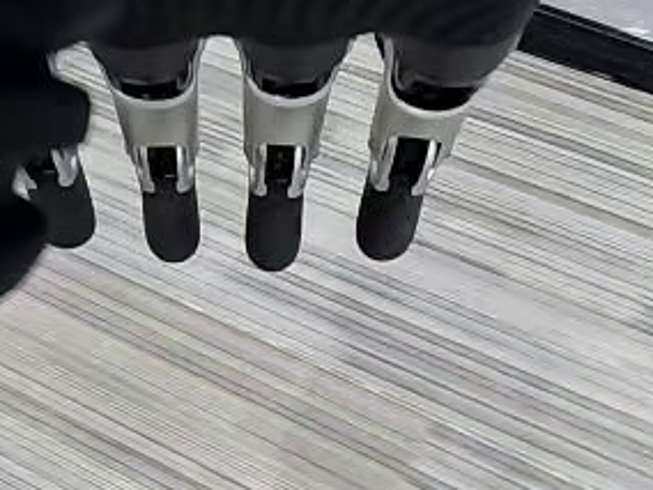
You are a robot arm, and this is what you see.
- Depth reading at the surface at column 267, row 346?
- 66.4 centimetres.
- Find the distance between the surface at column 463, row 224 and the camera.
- 71.7 centimetres.
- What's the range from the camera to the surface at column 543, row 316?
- 67.5 centimetres.
